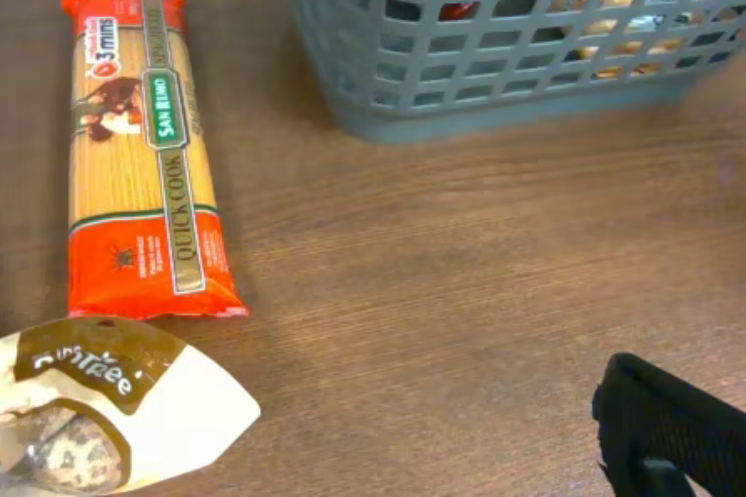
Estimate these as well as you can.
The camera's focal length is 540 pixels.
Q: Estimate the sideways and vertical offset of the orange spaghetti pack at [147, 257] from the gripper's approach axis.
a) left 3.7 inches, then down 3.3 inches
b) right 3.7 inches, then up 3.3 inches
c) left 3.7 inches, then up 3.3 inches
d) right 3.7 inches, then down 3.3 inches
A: a
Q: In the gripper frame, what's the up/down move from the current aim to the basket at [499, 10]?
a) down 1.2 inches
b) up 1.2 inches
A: b
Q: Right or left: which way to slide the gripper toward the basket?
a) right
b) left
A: a
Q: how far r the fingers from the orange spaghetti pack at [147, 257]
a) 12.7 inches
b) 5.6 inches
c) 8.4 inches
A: c
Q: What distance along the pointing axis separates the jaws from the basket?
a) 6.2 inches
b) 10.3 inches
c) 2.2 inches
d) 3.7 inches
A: b
